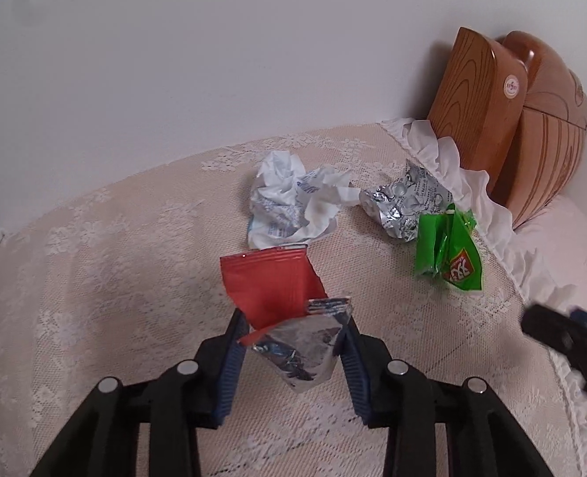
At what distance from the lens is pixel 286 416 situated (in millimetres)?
145

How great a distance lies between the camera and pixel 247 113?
0.894 feet

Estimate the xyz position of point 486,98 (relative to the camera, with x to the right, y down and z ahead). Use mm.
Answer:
(241, -180, 242)

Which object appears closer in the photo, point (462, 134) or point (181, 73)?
point (181, 73)

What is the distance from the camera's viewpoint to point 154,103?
0.701 ft

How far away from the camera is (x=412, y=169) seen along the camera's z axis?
10.03 inches

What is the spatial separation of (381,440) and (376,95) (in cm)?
37.7

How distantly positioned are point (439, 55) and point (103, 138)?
0.442 m

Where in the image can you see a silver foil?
(402,200)

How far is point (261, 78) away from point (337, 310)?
0.819 feet

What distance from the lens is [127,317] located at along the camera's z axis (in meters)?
0.171

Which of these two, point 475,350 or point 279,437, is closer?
point 279,437

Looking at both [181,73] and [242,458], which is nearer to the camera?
[242,458]

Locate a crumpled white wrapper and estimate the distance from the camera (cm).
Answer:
(292, 205), 21.1 cm

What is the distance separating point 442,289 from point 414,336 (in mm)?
54

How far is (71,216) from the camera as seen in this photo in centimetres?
21.9

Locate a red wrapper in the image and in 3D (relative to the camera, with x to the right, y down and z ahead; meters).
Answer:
(272, 290), at (-0.008, 0.020, 0.103)

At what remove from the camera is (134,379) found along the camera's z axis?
0.145 metres

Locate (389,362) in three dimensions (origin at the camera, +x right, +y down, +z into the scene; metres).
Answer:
(0.030, 0.038, 0.074)

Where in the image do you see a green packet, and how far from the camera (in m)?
[448,249], 0.195 m

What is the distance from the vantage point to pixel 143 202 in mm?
236

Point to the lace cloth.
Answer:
(120, 275)
